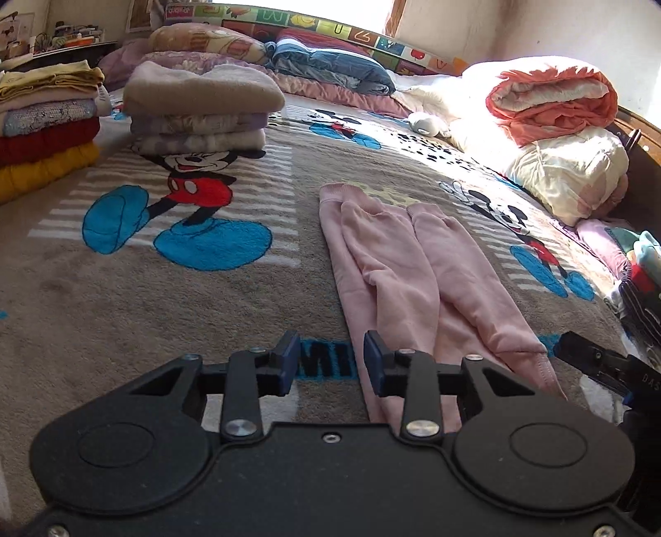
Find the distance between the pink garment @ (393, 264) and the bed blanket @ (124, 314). Approx. 9.2 inches.
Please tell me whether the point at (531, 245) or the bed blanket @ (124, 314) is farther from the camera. The point at (531, 245).
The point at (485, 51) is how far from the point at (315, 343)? Approx. 86.1 inches.
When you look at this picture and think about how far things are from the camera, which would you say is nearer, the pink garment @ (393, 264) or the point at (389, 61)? The pink garment @ (393, 264).
